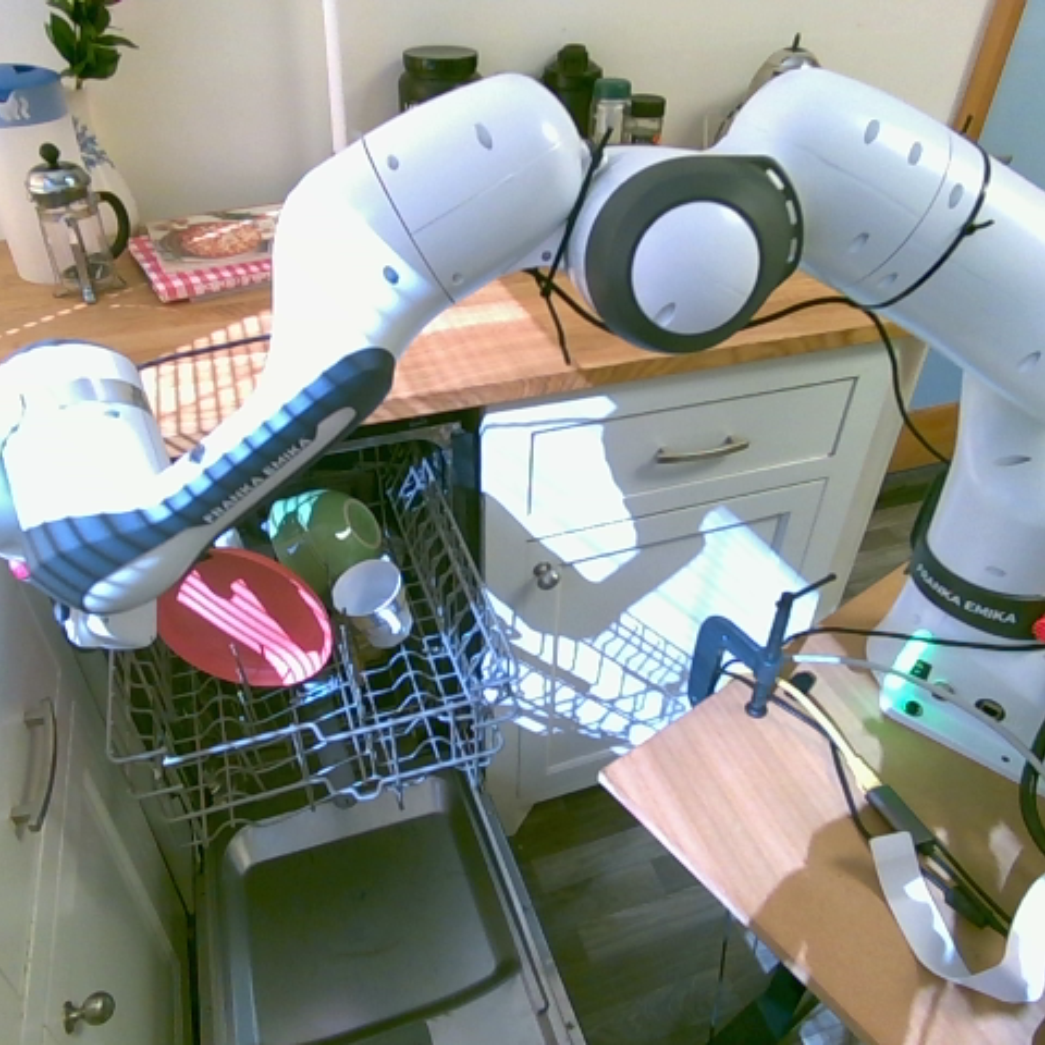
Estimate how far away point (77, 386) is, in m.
0.531
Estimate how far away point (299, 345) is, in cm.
47.3
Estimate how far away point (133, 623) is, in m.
0.701
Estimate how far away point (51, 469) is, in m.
0.510
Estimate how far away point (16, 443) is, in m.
0.524
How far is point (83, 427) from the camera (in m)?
0.522
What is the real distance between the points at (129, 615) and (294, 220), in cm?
37.6
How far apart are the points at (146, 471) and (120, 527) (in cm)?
5.2
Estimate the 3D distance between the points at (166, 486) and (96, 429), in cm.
6.9
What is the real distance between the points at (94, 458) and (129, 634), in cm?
22.7
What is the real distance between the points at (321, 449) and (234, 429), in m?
0.053
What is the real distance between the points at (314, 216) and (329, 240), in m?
0.018
